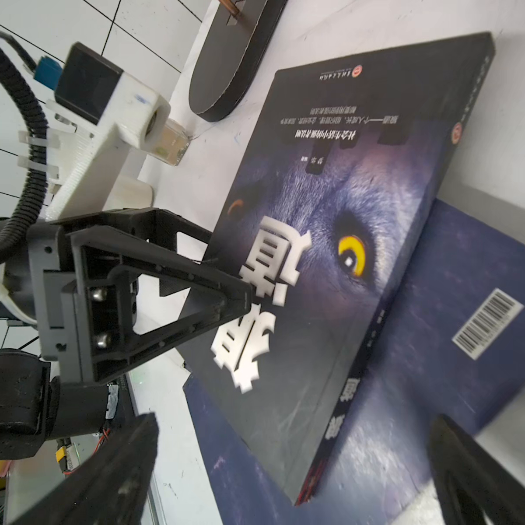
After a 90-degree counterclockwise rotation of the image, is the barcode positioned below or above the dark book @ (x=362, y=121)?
above
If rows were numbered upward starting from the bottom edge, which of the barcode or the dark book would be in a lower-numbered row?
the barcode
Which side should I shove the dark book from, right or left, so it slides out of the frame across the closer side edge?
left
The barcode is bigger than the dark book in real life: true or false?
false
